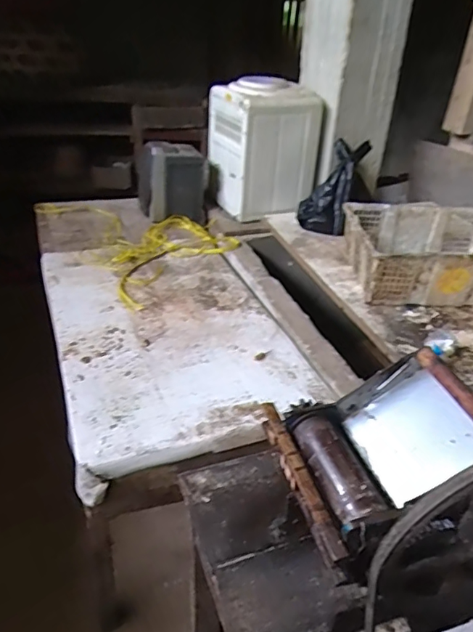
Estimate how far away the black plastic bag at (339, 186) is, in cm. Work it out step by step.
Opposite edges: (368, 140), (315, 232)
Physical span ~ 35.9 cm
Span in the image = sqrt((368 - 315)**2 + (232 - 140)**2) = 106 px
Focal length ~ 480 px
Distance = focal length * physical span / span in the image = 480 * 35.9 / 106 = 162.6 cm
